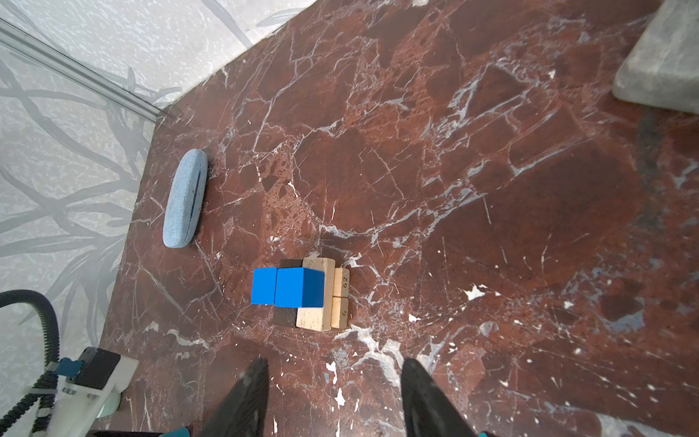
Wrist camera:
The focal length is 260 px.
(1) camera to the surface at (631, 342) distance pls
A) 25.2 cm B) 15.7 cm
Solution: B) 15.7 cm
(2) Which is further off, the surface at (240, 254) or the surface at (279, 351)?
A) the surface at (279, 351) B) the surface at (240, 254)
Solution: B) the surface at (240, 254)
(3) What's the camera depth reading for the surface at (315, 397)?
A) 12.2 cm B) 17.1 cm C) 24.0 cm D) 33.7 cm
Solution: C) 24.0 cm
(4) As seen in the photo, which lies farther from the camera: the surface at (453, 218) or the surface at (322, 147)?
A) the surface at (453, 218) B) the surface at (322, 147)
Solution: B) the surface at (322, 147)
(5) does the surface at (420, 341) exceed 10 cm in distance from the camera
A) Yes B) No
Solution: A) Yes
